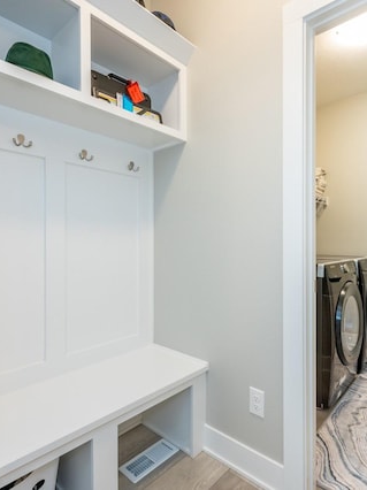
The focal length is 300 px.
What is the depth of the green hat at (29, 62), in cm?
103.6
